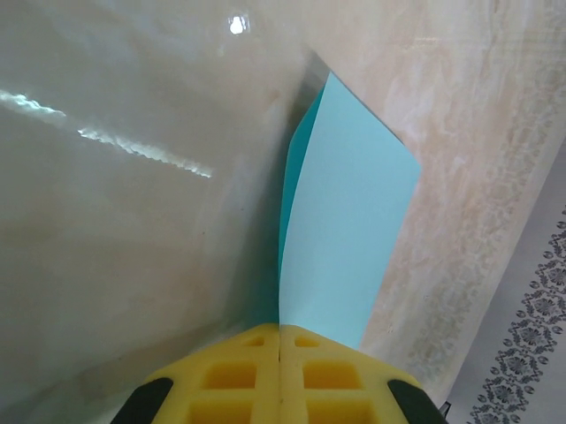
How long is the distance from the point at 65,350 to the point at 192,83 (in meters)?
0.06

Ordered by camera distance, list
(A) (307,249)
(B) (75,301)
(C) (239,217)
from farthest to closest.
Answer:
(A) (307,249) > (C) (239,217) > (B) (75,301)

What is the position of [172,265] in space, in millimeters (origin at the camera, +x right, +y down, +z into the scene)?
(-23, 11, 78)

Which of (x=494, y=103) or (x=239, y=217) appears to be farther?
(x=494, y=103)

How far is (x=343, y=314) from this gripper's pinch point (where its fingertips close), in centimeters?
5.9

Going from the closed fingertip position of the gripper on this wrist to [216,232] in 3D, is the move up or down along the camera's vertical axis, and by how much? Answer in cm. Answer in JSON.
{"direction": "up", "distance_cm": 3.0}

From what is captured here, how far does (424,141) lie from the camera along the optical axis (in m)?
0.16

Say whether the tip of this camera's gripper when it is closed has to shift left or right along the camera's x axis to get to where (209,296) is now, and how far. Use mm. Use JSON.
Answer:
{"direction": "left", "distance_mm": 18}

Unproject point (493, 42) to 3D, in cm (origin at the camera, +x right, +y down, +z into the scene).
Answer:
(11.2, -8.9, 17.8)

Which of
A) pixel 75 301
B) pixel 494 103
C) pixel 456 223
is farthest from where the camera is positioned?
pixel 456 223

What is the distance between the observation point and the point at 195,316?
0.09 meters

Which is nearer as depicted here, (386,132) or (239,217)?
(239,217)

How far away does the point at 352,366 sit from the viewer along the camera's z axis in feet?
0.23

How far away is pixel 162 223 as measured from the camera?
7.2 centimetres

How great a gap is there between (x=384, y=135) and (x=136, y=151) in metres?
0.09

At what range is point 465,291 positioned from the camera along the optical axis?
36.8 cm

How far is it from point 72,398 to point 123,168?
49 millimetres

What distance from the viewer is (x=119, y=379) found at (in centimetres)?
7.8

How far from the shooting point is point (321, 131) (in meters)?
0.10

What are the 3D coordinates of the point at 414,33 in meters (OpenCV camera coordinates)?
(0.047, -0.062, 0.118)

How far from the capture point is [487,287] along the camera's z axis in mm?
493

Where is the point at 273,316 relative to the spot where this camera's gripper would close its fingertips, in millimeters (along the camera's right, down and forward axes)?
(-2, -1, 21)

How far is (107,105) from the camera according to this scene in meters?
0.06

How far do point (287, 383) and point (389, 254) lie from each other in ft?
0.38

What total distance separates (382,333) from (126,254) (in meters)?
0.18

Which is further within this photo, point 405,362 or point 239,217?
point 405,362
